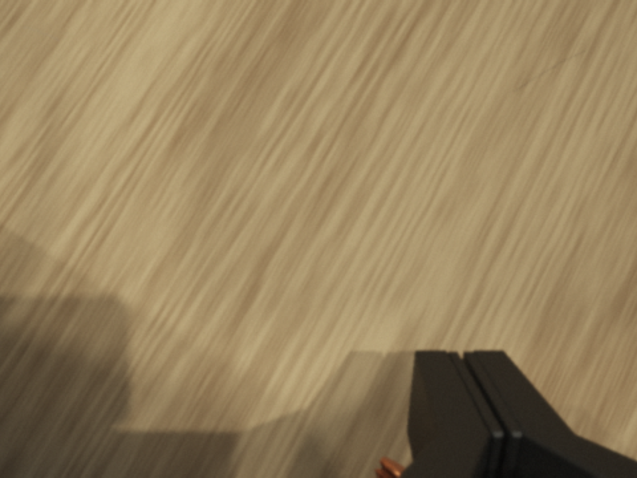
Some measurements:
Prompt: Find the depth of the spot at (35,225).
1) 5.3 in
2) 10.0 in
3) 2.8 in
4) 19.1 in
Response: 1

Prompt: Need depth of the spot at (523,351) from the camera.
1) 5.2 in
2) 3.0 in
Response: 1

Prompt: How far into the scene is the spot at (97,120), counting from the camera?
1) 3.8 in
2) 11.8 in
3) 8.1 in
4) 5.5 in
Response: 4

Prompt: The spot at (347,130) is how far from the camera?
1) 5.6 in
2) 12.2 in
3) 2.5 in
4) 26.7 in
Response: 1

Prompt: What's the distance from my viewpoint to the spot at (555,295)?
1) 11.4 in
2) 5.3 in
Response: 2

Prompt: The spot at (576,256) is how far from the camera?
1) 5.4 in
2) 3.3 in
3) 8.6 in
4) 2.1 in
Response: 1

